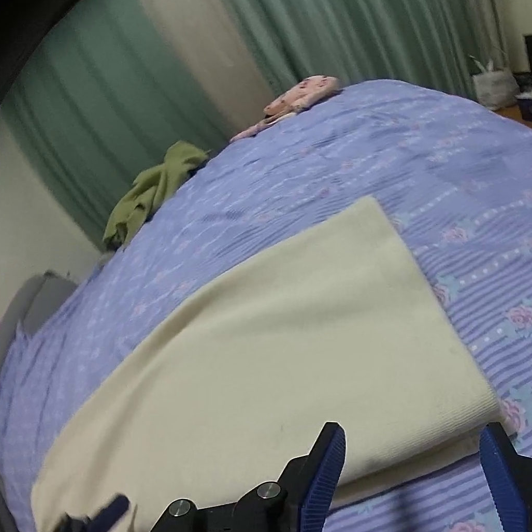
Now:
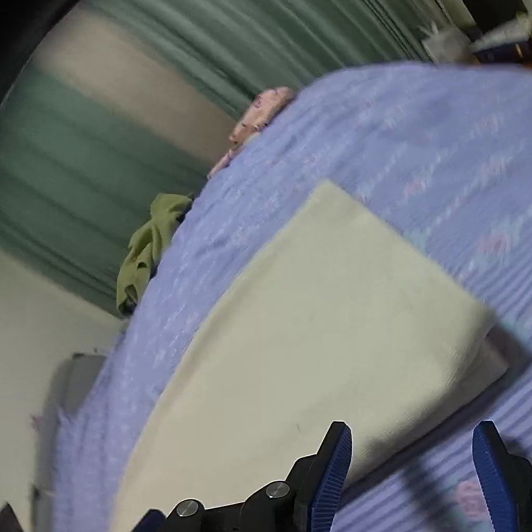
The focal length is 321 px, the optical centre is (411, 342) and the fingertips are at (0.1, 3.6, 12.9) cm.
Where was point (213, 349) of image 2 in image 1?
[208, 324]
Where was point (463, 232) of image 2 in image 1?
[496, 295]
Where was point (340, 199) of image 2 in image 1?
[378, 219]
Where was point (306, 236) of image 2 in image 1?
[337, 244]
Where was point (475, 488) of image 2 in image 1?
[469, 528]
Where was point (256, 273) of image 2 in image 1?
[270, 261]
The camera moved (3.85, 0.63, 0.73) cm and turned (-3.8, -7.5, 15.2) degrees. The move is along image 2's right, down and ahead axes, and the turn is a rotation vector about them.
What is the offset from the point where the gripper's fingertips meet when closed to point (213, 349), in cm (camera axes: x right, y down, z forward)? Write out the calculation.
Same point in image 1: (208, 324)
Lens distortion: noticeable, but triangulation still works here
Corrected for the turn = (208, 324) rotated by (3.8, 7.5, -15.2) degrees = (262, 350)
Shift in x = 262 - 213 = 49 px
Pixels from centre = 262 - 411 = -149 px
Depth = (focal length * move right - pixels from centre * move ahead) / shift = (321 * 3.85 - (-149) * 0.73) / 49 = (1235.85 - (-108.77)) / 49 = 1344.62 / 49 = 27.4 cm
Right of the camera: about -19.6 cm
Down from the camera: about 0.7 cm
Offset = (right, down, depth) - fingertips = (-19.6, 0.7, 27.4) - (0.1, 3.6, 12.9) = (-19.7, -2.9, 14.5) cm
Between the fingers? no
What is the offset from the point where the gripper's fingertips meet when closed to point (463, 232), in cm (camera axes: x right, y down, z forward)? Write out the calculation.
Same point in image 1: (496, 295)
Lens distortion: small
Corrected for the turn = (496, 295) rotated by (3.8, 7.5, -15.2) degrees = (525, 243)
Shift in x = 525 - 463 = 62 px
Pixels from centre = 525 - 411 = 114 px
Depth = (focal length * move right - pixels from centre * move ahead) / shift = (321 * 3.85 - 114 * 0.73) / 62 = (1235.85 - 83.22) / 62 = 1152.63 / 62 = 18.6 cm
Right of the camera: about 3.2 cm
Down from the camera: about -6.8 cm
Offset = (right, down, depth) - fingertips = (3.2, -6.8, 18.6) - (0.1, 3.6, 12.9) = (3.1, -10.4, 5.7) cm
Between the fingers? no
